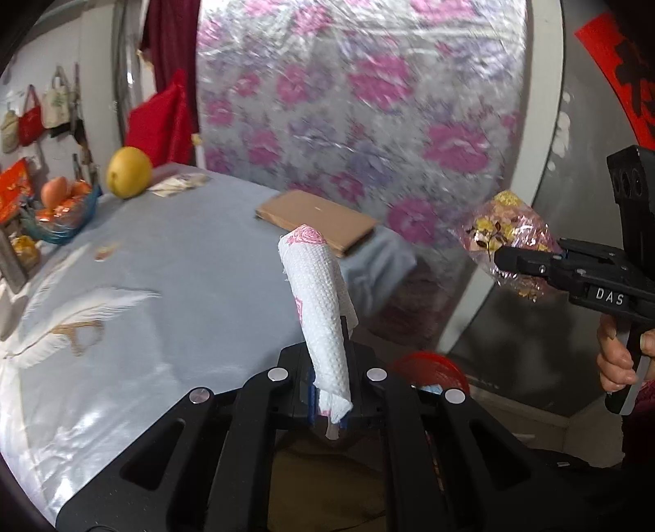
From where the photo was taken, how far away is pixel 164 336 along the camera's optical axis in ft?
0.70

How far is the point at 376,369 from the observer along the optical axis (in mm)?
79

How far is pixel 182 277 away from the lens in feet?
0.92

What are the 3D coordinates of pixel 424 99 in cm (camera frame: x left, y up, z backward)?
(-15.7, 26.4, -32.9)

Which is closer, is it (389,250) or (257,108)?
(389,250)

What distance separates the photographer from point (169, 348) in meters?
0.20

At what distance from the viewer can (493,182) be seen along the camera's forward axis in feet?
1.10

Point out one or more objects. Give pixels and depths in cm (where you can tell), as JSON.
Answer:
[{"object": "brown flat box", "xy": [315, 218], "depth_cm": 34.6}, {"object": "wrapper", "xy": [505, 237], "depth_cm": 15.0}, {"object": "plastic-wrapped floral mattress", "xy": [368, 102], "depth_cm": 39.5}, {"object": "pale blue cloth", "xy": [172, 262], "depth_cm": 30.2}, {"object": "yellow pomelo", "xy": [129, 172], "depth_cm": 44.1}, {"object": "blue fruit bowl", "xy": [61, 213]}]

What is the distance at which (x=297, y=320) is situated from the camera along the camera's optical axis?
0.790 ft

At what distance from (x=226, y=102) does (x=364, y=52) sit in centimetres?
42.1

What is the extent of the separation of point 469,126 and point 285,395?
1.378ft

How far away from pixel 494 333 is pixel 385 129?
2.115 ft

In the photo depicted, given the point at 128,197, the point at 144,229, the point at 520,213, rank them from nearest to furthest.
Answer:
the point at 520,213 → the point at 144,229 → the point at 128,197

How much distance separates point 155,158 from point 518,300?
1.32 meters

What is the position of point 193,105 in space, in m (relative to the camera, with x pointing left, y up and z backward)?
(0.429, 0.496, -0.607)

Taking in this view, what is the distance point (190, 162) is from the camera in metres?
0.88

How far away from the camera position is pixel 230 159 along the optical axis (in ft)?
2.22

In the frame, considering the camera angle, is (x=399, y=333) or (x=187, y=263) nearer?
(x=187, y=263)
